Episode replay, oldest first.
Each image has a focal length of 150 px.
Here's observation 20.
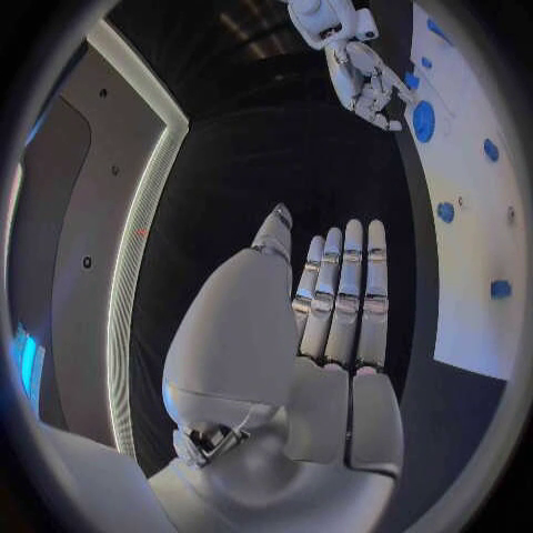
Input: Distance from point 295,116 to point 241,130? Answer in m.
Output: 0.360 meters
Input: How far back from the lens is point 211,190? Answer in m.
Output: 0.782 meters
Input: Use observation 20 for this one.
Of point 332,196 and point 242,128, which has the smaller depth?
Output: Point 332,196
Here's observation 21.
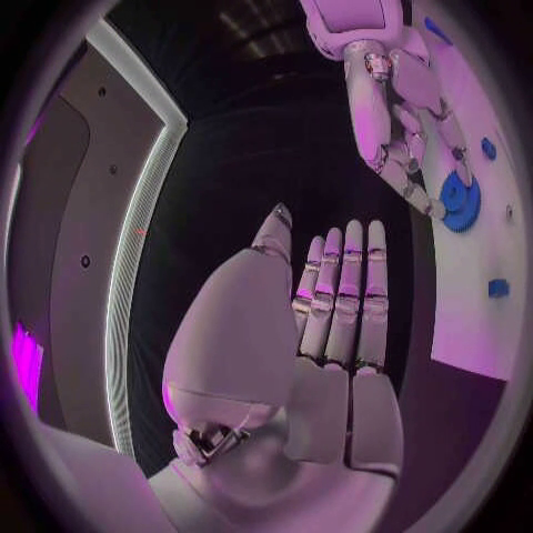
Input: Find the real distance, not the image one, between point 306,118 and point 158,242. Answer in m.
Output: 1.112 meters
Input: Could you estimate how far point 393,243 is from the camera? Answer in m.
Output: 0.446 meters
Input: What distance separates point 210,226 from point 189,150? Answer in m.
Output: 0.744 meters
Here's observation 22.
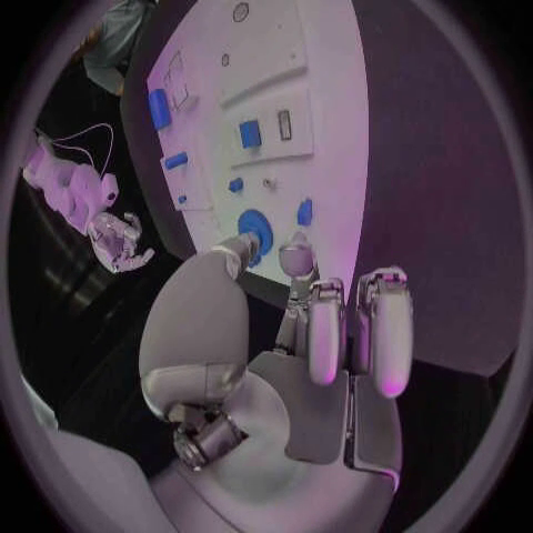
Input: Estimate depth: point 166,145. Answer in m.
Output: 0.221 meters
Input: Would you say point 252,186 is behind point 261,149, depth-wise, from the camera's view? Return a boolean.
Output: True
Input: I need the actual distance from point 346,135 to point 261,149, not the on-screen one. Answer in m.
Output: 0.088 meters
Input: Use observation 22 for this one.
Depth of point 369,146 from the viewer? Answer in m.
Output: 0.097 meters
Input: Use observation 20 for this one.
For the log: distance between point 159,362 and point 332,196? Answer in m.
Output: 1.103 meters
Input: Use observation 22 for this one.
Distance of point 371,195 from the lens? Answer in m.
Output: 0.118 meters
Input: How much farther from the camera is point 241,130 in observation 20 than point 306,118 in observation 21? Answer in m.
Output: 0.146 meters
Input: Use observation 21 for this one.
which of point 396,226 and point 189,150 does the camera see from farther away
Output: Point 189,150
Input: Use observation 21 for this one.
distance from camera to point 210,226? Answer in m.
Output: 0.711 meters
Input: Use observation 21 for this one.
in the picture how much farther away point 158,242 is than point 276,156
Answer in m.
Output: 0.146 meters
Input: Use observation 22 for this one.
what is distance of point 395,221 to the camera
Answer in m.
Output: 0.116 meters
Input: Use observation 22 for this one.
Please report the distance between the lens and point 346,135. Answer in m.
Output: 0.101 meters
